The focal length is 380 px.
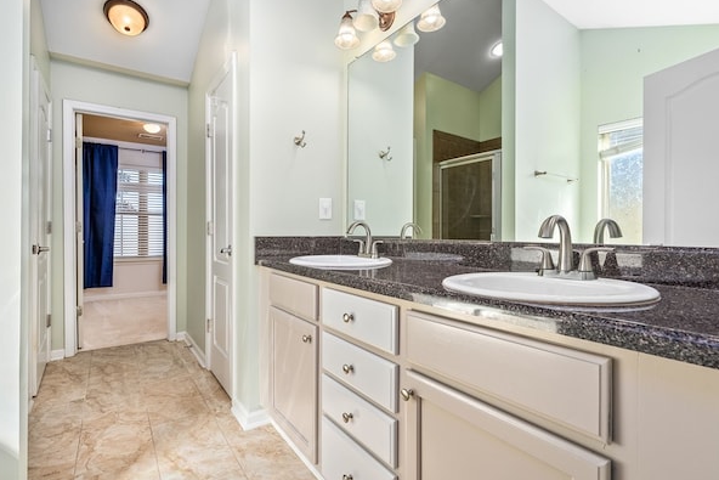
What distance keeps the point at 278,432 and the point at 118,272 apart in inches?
179

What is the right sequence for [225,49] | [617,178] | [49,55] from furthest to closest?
1. [49,55]
2. [225,49]
3. [617,178]

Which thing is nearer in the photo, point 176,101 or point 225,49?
point 225,49

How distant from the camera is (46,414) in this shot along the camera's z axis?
195 cm

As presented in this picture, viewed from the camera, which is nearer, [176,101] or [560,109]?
[560,109]

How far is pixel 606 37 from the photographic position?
3.56 feet

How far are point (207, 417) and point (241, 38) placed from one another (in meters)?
1.97

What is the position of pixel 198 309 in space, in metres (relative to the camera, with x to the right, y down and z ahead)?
(-1.23, 0.53, 2.87)

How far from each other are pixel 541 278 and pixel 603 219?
0.97ft

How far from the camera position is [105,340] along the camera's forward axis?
10.6ft

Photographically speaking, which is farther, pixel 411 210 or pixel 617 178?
pixel 411 210

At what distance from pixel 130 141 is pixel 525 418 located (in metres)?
5.89

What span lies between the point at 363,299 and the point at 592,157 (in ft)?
2.62

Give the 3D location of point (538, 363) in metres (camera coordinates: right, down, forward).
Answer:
(0.31, 0.21, 0.66)

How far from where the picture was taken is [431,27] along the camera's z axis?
1.70 meters

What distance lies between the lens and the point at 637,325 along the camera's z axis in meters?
0.55

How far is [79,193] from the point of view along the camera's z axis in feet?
9.75

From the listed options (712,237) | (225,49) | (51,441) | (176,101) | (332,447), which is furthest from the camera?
(176,101)

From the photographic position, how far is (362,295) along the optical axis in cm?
111

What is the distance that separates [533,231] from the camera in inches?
51.3

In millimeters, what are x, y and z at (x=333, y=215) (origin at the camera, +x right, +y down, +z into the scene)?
(-148, -137, 2109)

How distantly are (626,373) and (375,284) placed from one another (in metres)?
0.58

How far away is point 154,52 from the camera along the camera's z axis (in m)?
2.82
